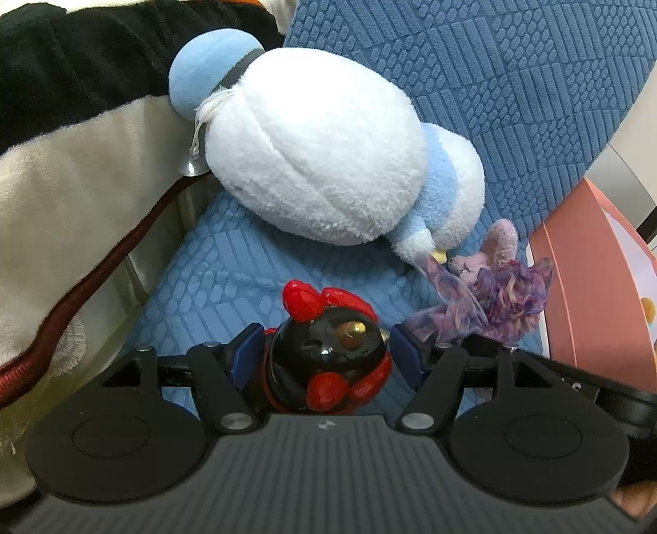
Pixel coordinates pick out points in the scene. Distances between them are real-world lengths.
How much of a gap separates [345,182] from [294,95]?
0.173 feet

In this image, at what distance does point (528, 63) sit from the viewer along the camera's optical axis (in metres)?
0.203

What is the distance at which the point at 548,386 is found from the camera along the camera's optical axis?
0.066 m

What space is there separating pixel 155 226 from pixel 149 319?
7.3cm

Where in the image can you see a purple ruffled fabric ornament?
[493, 304]

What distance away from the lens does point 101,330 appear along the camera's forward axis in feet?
0.510

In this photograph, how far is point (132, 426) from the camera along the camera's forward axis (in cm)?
5.2

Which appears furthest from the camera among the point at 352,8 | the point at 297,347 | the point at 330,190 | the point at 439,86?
the point at 439,86

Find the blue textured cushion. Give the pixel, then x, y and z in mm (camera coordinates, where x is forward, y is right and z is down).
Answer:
[513, 82], at (223, 182, -183)

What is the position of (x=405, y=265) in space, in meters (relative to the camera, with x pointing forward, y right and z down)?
(0.270, 0.067, -0.001)

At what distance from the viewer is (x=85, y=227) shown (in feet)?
0.390

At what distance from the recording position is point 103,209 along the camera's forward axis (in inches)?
5.10

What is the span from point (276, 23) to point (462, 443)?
379 mm

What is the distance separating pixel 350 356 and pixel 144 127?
0.168 metres

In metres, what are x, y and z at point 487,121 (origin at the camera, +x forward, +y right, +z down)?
(0.263, 0.163, -0.151)

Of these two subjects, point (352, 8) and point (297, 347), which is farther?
point (352, 8)

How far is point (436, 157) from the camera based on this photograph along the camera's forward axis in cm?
20.8

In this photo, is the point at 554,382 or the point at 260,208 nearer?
the point at 554,382

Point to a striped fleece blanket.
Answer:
(62, 173)

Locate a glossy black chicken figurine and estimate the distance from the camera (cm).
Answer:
(329, 362), 11.4 cm

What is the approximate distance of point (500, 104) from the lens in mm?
244
